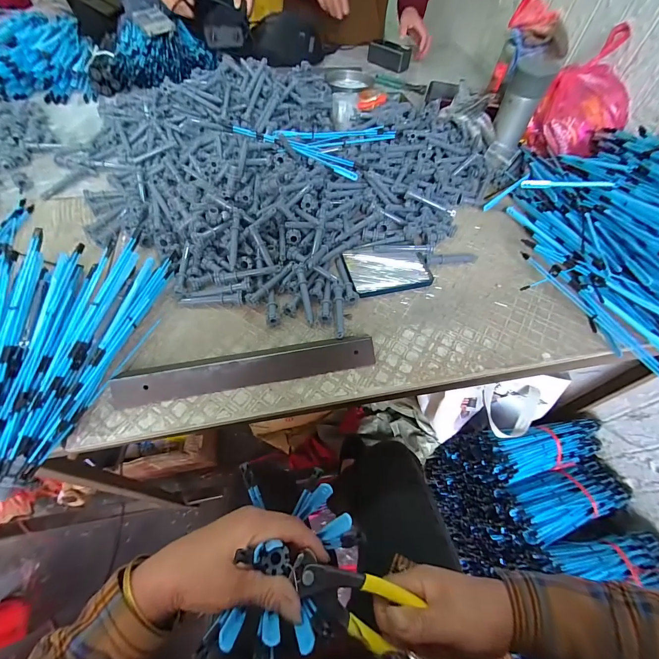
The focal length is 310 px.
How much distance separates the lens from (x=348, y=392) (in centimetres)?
39.3

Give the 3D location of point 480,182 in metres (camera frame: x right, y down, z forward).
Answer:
(0.312, -0.305, 0.650)

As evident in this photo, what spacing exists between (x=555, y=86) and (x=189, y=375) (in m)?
0.875

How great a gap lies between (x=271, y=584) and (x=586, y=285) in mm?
547

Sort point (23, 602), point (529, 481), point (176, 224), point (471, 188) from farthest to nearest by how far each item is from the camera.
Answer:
point (23, 602)
point (529, 481)
point (471, 188)
point (176, 224)

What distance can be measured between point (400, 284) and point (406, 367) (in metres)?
0.145

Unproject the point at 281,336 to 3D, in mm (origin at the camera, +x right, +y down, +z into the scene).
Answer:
(-66, 9, 437)

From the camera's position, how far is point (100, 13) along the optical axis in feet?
4.522

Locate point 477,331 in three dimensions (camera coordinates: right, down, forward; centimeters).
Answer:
(21.3, 0.2, 45.1)

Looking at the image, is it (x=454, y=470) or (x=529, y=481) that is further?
(x=454, y=470)

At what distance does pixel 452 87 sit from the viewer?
2.493 feet

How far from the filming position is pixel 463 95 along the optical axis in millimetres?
685

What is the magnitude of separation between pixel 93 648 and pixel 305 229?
49.9cm

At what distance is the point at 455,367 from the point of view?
16.44 inches

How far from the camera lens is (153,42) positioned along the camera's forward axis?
2.564 feet

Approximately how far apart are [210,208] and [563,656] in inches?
24.03

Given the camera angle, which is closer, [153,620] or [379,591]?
[153,620]

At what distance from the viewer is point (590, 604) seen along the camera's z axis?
0.826ft

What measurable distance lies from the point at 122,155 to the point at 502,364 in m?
0.785

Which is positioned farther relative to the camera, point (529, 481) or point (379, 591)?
point (529, 481)

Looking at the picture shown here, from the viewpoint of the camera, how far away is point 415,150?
0.624 m

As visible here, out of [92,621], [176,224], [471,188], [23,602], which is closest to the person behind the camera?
[92,621]

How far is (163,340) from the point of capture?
0.422 metres
